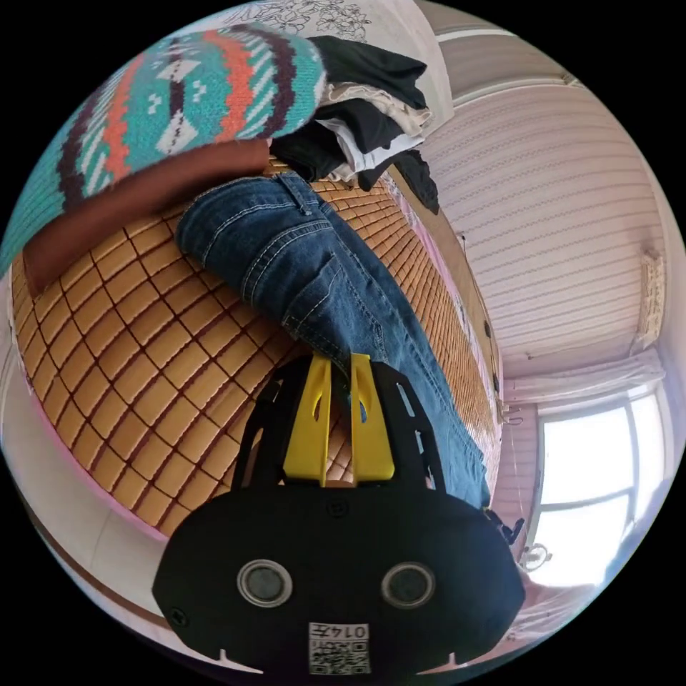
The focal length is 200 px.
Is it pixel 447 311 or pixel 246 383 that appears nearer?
pixel 246 383

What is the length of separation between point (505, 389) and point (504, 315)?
0.917 metres

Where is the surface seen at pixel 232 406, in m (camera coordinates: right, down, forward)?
(-0.103, 0.050, 0.159)

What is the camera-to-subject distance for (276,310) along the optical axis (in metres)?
0.138

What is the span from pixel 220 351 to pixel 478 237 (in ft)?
6.531

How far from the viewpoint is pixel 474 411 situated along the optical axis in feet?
2.358

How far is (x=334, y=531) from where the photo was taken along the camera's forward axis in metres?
0.040

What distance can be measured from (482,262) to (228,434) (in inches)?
82.32

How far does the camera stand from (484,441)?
846 mm

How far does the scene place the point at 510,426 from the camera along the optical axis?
70.36 inches

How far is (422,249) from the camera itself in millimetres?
611

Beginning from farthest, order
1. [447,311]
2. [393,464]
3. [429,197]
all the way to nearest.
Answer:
[429,197], [447,311], [393,464]

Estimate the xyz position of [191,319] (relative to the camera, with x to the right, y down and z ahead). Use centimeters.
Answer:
(-13.7, -2.7, 14.4)

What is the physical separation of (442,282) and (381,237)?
37.7 cm

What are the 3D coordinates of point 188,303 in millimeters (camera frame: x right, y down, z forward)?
(-142, -42, 143)

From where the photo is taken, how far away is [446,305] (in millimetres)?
660

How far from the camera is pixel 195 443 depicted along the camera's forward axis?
12.9 centimetres

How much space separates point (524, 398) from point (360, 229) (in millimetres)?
2546

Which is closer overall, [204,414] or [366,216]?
[204,414]

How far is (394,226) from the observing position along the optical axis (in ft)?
1.626

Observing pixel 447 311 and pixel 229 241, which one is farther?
pixel 447 311

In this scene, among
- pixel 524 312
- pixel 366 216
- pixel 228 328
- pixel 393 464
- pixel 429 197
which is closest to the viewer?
pixel 393 464

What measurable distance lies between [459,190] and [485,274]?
804mm
